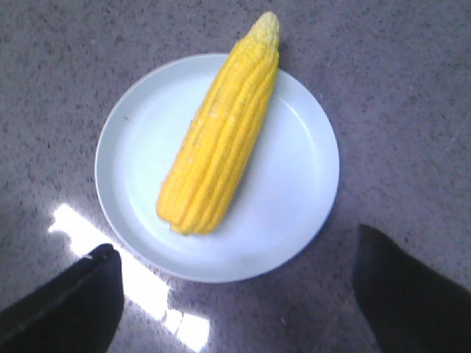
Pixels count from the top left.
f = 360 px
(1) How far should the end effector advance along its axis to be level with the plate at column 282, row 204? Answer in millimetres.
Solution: Roughly 158 millimetres ahead of the tips.
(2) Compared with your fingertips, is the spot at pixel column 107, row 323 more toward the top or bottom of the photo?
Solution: The spot at pixel column 107, row 323 is closer to the bottom edge than the fingertips.
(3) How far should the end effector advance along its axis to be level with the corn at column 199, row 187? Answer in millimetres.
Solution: Roughly 122 millimetres ahead of the tips.
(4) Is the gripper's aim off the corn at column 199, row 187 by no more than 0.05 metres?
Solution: Yes.
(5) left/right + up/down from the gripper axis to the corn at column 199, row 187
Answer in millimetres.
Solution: In the tool frame, pointing the fingers straight at the corn at column 199, row 187 calls for a shift of 27 millimetres left and 26 millimetres down.
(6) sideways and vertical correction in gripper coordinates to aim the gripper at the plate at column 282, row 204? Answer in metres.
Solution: It's 0.034 metres right and 0.055 metres down in the gripper's frame.
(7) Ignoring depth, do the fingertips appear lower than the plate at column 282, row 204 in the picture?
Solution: Yes.
